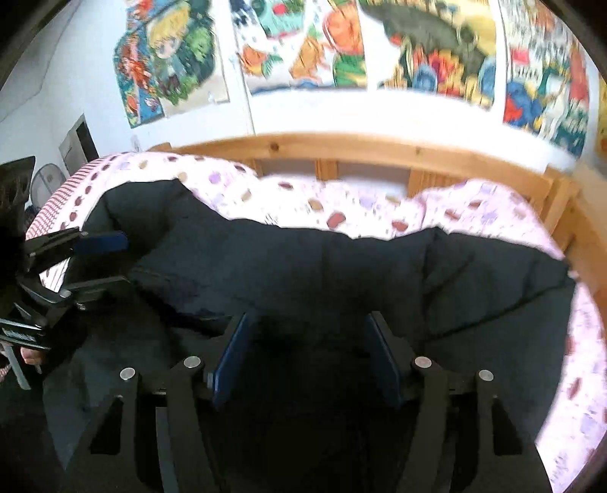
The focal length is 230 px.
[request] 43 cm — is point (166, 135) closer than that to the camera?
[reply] no
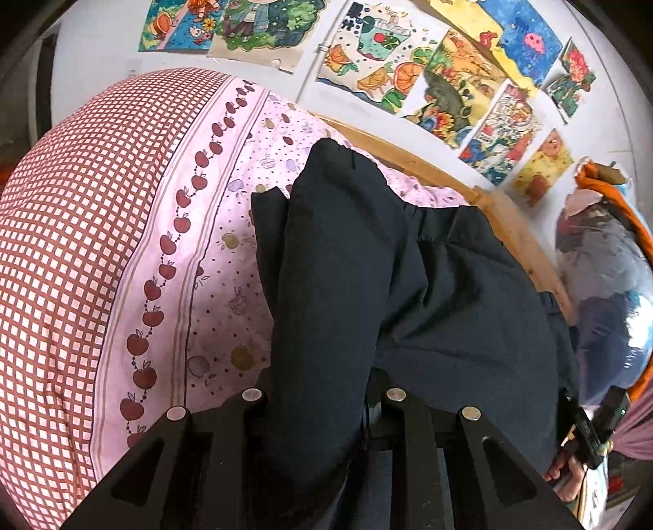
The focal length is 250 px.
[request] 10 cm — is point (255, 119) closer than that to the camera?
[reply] no
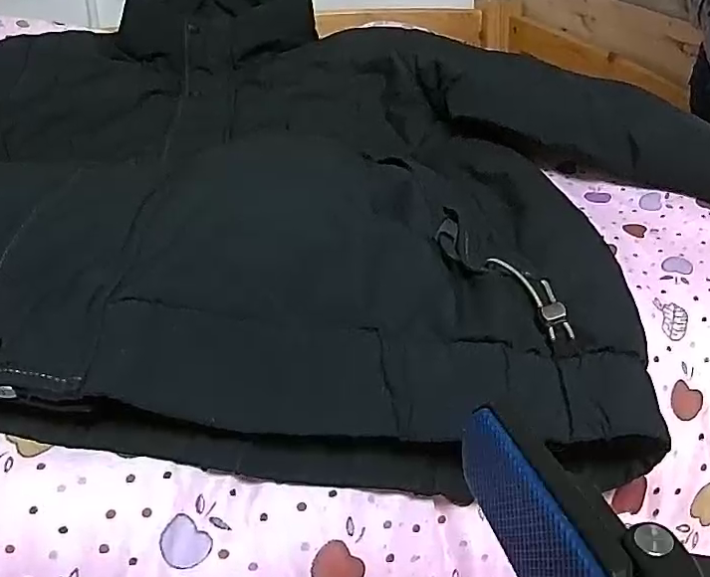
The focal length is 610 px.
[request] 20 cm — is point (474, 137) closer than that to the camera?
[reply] no
